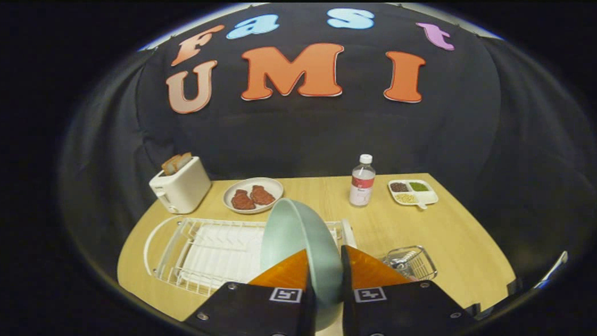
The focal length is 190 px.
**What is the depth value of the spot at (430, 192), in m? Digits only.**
0.481

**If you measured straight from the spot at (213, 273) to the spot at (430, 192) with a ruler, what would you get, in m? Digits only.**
0.661

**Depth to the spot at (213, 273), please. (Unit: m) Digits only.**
0.318

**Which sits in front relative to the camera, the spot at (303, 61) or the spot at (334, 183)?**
spot at (303, 61)

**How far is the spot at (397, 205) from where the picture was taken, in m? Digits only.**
0.474

